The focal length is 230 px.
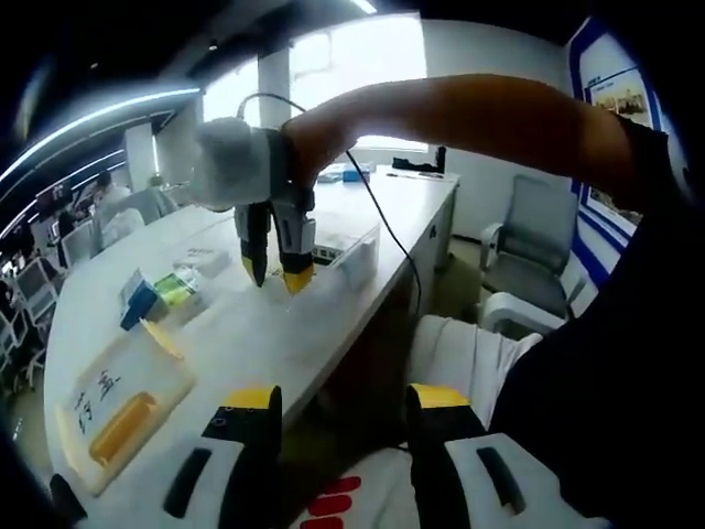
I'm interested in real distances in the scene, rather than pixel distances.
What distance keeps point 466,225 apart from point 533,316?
1909mm

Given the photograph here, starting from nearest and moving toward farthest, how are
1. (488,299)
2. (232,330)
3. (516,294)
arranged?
(232,330) → (488,299) → (516,294)

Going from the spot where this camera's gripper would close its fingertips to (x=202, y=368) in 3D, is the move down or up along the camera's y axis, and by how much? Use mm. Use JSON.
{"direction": "down", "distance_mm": 44}

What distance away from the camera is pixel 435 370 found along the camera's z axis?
33.5 cm

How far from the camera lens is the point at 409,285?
456 millimetres

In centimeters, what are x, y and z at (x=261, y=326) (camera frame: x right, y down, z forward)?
(-10.4, 5.5, 25.6)

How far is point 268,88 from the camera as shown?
6.596ft

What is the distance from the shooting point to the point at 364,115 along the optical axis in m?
0.17

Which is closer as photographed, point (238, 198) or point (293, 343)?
point (238, 198)

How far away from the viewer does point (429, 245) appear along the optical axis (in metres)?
0.63

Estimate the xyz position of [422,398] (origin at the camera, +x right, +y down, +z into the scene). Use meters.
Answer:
(0.031, 0.051, 0.088)

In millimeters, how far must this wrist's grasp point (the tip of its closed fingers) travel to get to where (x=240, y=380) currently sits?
131

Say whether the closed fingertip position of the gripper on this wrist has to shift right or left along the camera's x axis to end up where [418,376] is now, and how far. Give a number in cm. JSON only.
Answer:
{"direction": "right", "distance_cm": 10.9}

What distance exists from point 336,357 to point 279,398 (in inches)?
5.14

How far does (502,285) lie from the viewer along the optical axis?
0.90 m

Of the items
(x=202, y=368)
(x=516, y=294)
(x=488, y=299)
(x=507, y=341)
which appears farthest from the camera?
(x=516, y=294)

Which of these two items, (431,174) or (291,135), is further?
(431,174)

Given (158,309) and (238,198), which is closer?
(238,198)

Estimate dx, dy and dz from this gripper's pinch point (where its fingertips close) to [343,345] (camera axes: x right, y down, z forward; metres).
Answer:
(-0.005, 0.018, 0.113)

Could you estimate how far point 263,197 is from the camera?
0.16 m

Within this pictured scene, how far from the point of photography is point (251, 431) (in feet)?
0.22

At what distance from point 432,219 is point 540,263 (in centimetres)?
95.7

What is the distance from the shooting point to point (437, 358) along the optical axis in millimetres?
357

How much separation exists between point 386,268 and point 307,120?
0.24 metres

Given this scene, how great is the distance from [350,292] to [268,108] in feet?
9.94

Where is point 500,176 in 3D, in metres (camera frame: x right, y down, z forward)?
(1.338, -0.915, 1.602)

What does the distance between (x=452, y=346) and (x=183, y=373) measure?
40.7cm
